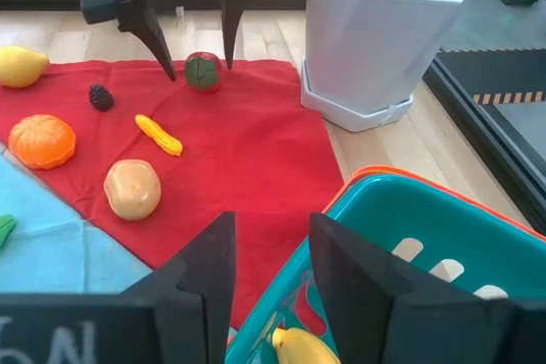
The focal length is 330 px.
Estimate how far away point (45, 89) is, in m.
0.363
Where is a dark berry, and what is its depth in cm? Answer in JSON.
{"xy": [101, 99], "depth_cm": 34.2}
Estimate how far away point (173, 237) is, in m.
0.263
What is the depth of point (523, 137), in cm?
161.8
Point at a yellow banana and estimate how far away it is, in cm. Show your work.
Pixel: (300, 348)
Edge pixels: (274, 346), (326, 346)
Size in pixels = 326 - 274 = 52 px
True size ≈ 3.3 cm
Distance from the camera = focal length * true size / size in pixels = 330 * 3.3 / 52 = 20.9 cm
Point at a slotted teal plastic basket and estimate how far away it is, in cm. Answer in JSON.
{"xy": [408, 217], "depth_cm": 21.2}
